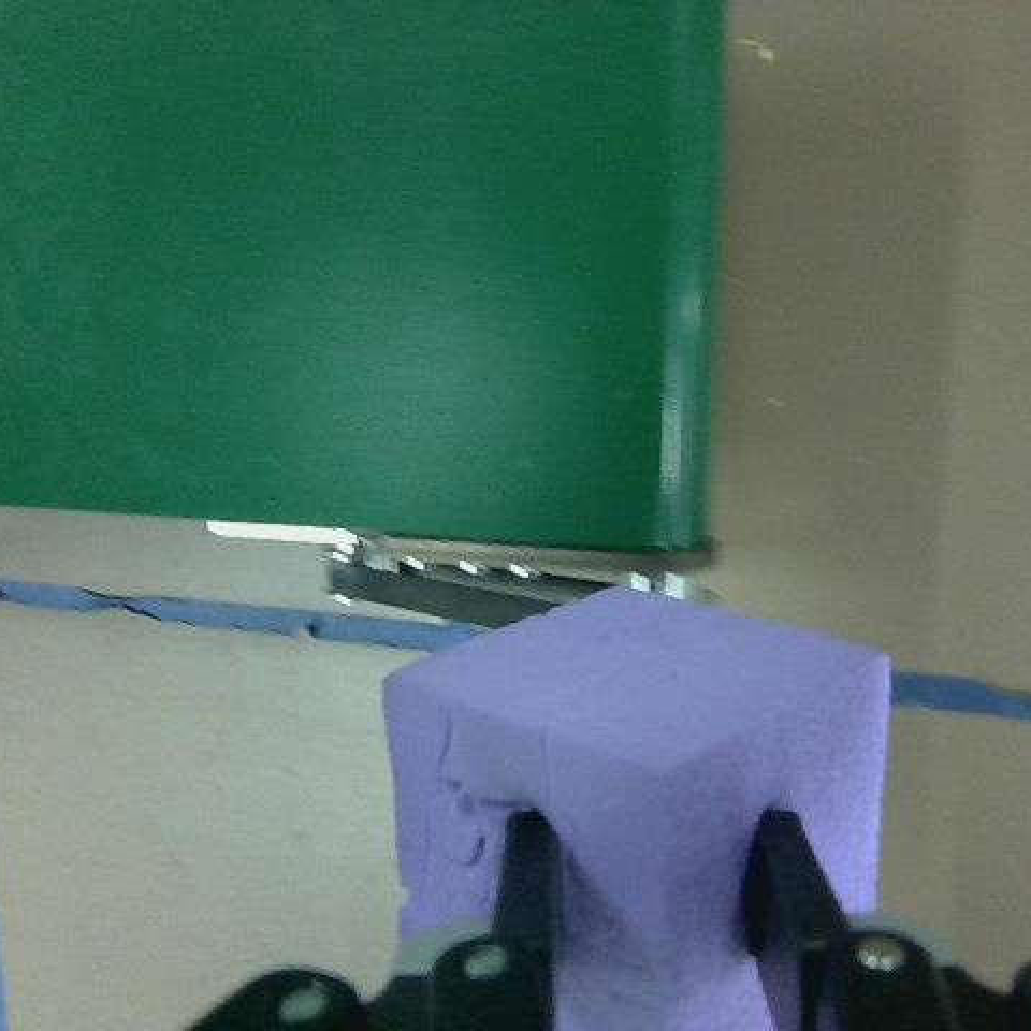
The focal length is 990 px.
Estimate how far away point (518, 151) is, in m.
0.22
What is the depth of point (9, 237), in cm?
27.5
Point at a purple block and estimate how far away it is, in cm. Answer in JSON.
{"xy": [651, 720], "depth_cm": 14.6}
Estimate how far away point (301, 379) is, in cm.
24.7
